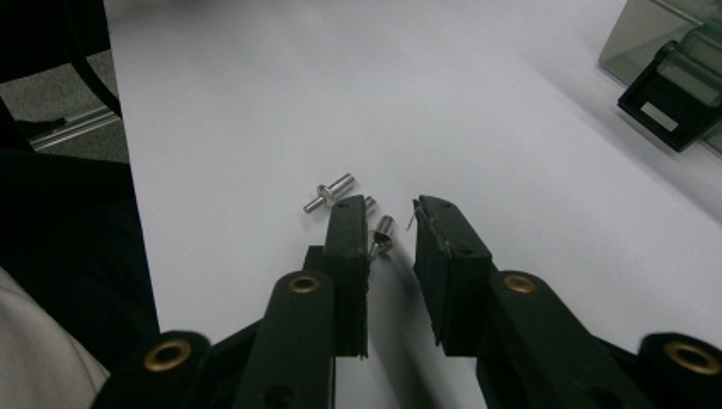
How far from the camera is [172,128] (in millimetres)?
161

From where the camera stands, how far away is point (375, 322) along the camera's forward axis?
109 mm

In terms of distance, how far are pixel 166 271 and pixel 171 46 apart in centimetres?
13.0

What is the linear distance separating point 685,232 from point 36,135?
127.8 centimetres

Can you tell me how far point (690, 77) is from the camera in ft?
0.37

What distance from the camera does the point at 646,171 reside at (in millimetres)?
126

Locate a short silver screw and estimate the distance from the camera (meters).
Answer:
[383, 232], 0.120 meters

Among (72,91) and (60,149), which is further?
(72,91)

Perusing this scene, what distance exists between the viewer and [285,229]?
0.13 m

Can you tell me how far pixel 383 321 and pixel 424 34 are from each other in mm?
136

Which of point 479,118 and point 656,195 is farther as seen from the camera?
point 479,118

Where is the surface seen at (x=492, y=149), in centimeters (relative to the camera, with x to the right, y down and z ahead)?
(4.9, -2.0, 13.8)

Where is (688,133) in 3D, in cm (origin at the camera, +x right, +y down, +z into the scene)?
(10.6, -2.2, 11.8)

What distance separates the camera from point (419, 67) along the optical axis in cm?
16.5

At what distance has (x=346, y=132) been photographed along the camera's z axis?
0.490ft

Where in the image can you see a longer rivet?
(329, 195)

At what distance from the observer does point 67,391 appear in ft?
0.45

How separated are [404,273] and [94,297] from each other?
177mm

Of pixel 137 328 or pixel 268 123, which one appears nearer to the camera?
pixel 268 123
